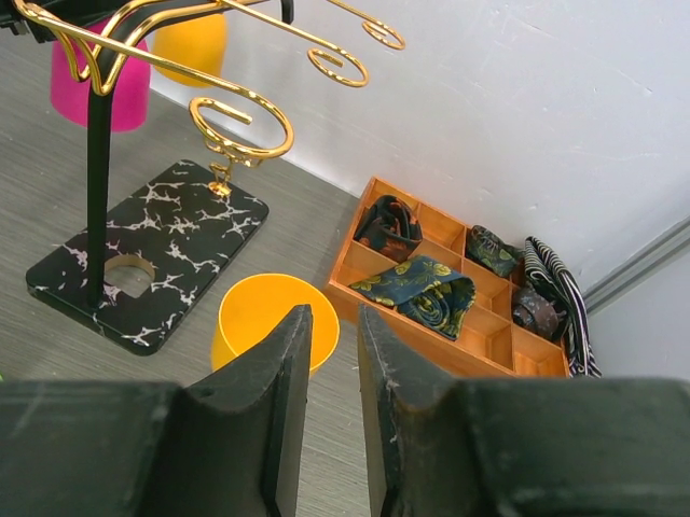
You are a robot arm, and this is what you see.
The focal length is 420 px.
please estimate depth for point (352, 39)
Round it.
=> Approx. 58 cm
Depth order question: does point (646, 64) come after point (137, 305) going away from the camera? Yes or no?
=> Yes
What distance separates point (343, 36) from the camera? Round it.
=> Approx. 58 cm
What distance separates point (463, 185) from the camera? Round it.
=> Approx. 68 cm
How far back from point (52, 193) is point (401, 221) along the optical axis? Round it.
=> Approx. 11 cm
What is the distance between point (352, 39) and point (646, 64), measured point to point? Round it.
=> Approx. 37 cm
